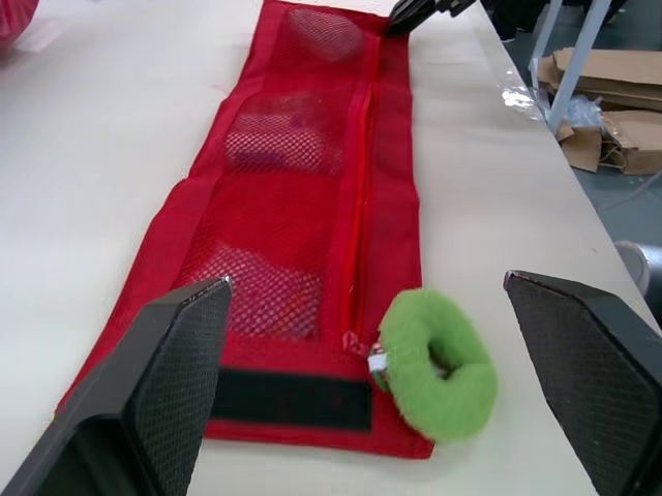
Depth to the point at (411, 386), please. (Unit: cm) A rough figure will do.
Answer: 18 cm
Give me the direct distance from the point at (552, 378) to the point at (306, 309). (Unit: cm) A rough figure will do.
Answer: 15 cm
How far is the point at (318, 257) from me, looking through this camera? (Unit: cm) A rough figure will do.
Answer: 25 cm
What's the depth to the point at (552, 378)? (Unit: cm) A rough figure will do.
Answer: 8 cm
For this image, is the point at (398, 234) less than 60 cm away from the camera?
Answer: yes
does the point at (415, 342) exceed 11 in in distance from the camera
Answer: no
